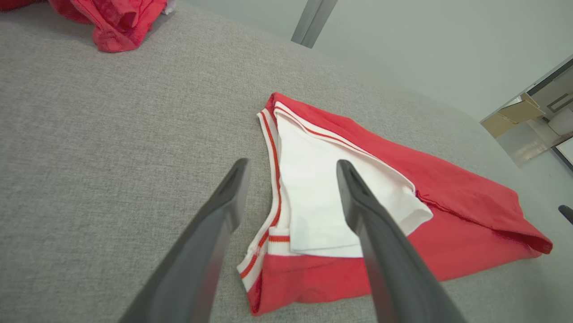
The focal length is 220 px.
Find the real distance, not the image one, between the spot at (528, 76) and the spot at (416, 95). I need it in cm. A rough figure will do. 84 cm
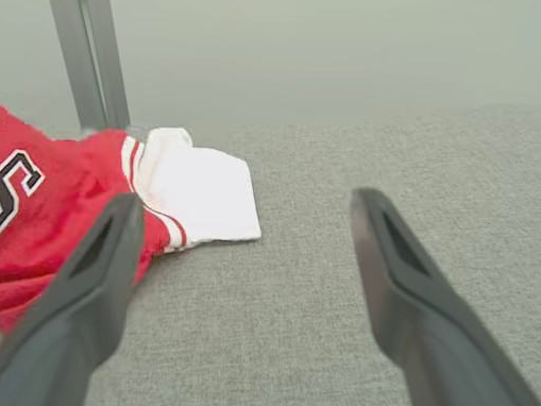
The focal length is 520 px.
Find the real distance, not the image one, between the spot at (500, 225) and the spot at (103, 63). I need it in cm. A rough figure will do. 57 cm
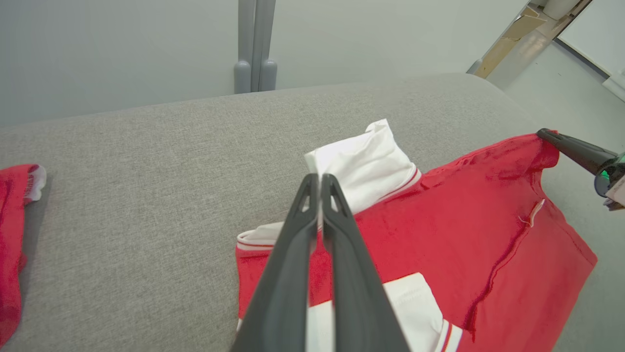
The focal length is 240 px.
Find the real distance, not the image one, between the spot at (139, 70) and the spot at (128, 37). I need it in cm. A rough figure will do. 7 cm
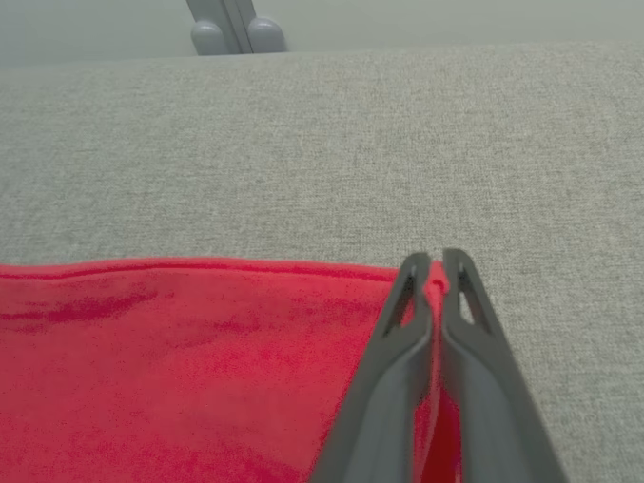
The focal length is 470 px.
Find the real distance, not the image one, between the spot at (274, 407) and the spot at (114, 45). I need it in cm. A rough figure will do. 61 cm
